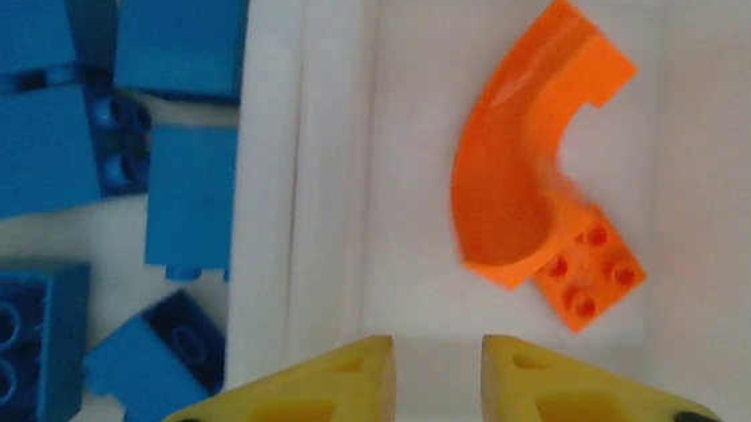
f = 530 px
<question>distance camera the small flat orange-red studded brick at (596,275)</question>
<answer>Approx. 17.3 centimetres.</answer>
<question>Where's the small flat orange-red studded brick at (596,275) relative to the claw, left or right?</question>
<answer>Right.</answer>
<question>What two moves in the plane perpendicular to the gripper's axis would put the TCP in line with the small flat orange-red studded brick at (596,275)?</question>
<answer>5.3 centimetres to the right, then 3.5 centimetres down.</answer>
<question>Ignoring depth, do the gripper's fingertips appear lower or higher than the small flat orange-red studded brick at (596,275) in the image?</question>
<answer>Lower.</answer>
